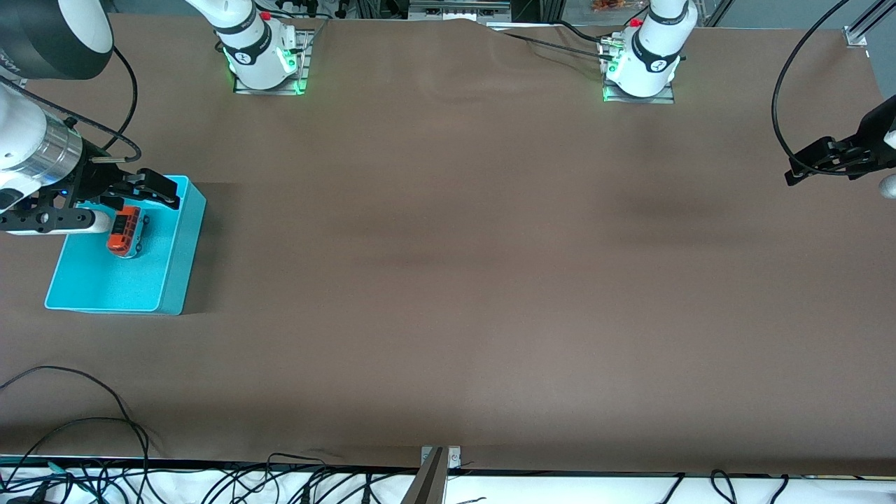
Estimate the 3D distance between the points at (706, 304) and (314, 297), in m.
0.914
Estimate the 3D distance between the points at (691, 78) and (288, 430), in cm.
136.3
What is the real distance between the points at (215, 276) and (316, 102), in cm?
52.6
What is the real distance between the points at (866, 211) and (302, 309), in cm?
141.3
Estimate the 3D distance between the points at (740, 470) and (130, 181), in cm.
123.3
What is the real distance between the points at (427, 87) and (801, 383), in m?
1.140
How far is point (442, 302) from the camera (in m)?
1.063
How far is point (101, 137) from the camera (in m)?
1.216
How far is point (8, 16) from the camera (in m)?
0.425
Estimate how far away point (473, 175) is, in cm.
116.9
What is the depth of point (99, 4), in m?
0.491
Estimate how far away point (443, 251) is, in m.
1.104
